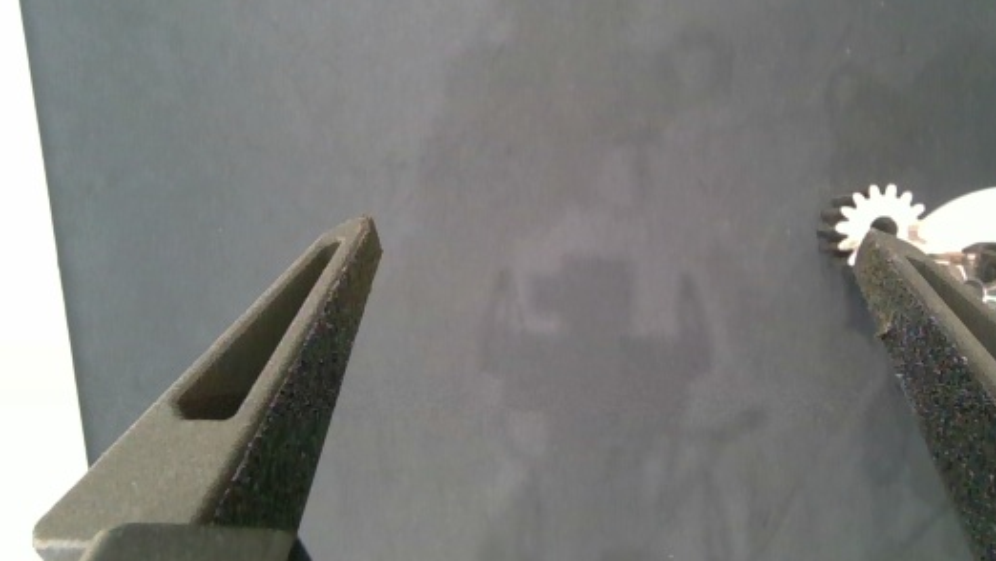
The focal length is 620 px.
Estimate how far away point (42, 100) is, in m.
0.378
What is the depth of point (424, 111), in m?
0.374
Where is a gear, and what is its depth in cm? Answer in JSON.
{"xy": [886, 212], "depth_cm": 35.9}
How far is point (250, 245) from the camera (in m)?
0.377
